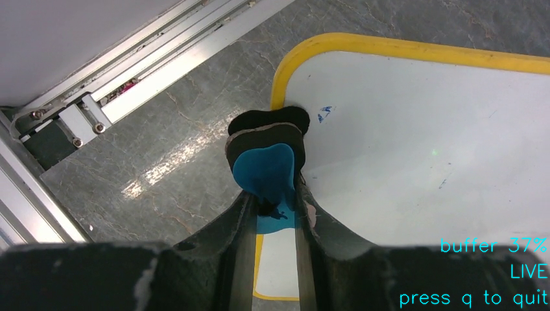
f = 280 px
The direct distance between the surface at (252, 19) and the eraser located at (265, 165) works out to nine inches.
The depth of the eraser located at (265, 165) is five inches.
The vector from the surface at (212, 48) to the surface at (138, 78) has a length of three inches.
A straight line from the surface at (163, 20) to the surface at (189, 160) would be seven inches long.
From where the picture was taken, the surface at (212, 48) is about twelve inches away.
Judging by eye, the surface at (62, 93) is twelve inches from the camera.
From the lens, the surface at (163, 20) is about thirteen inches away.
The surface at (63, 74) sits twelve inches from the camera.
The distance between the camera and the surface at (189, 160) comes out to twelve inches.
